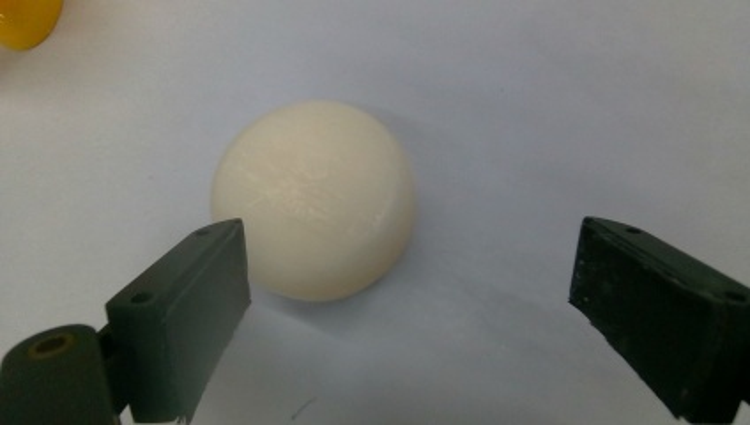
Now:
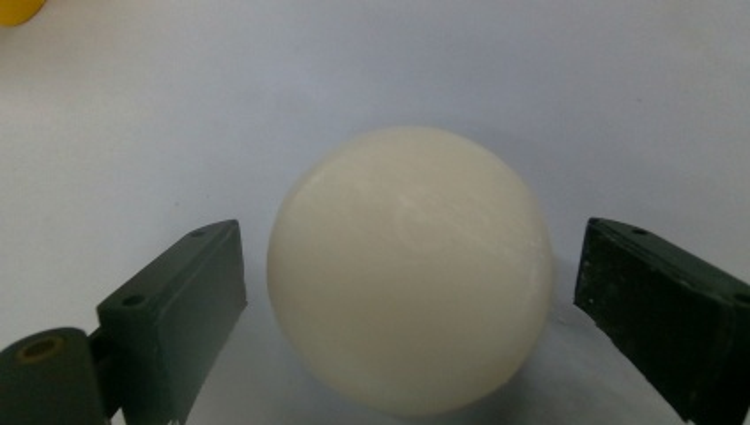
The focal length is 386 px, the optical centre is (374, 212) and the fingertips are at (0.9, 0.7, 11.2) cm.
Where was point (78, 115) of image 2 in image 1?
[74, 116]
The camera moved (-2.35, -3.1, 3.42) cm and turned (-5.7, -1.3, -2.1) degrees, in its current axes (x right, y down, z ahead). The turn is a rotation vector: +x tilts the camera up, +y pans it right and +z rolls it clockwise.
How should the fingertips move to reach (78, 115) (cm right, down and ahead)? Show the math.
Same point in image 1: (74, 116)
Lens distortion: small
With the camera's turn undone = (74, 116) rotated by (5.7, 1.3, 2.1) degrees = (83, 65)
Disparity in y = 65 − 115 = -50 px
Pixels from centre = 65 − 212 = -147 px
Depth = (focal length × move down − pixels from centre × move ahead) ÷ disparity = (386 × (-3.1) − (-147) × 3.42) ÷ (-50) = (-1196.6 − (-502.74)) ÷ (-50) = -693.86 ÷ (-50) = 13.9 cm
Right of the camera = (x − centre x) × depth ÷ focal length = (78 − 374) × 13.9 ÷ 386 = -10.7 cm
Down from the camera = (y − centre y) × depth ÷ focal length = (115 − 212) × 13.9 ÷ 386 = -3.5 cm
Offset = (right, down, depth) − fingertips = (-10.7, -3.5, 13.9) − (0.9, 0.7, 11.2) = (-11.6, -4.2, 2.7) cm
Would the fingertips close on that exact spot? no
